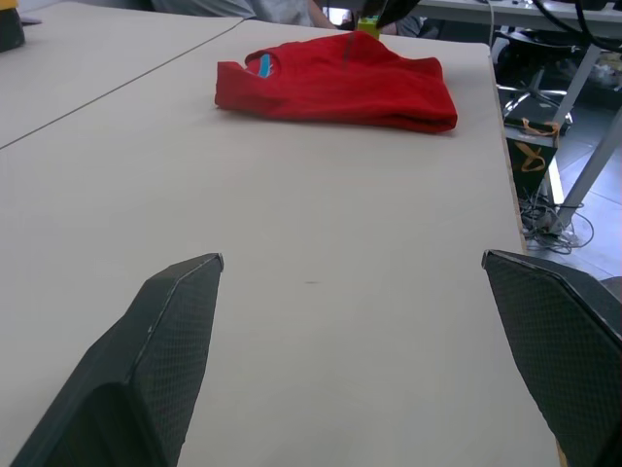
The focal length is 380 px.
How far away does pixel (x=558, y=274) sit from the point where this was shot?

0.074 metres

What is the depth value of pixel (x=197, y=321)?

0.080 metres

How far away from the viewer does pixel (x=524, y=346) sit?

0.082 metres

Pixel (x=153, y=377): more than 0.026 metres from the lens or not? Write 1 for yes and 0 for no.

1

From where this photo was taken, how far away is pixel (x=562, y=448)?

0.070 metres

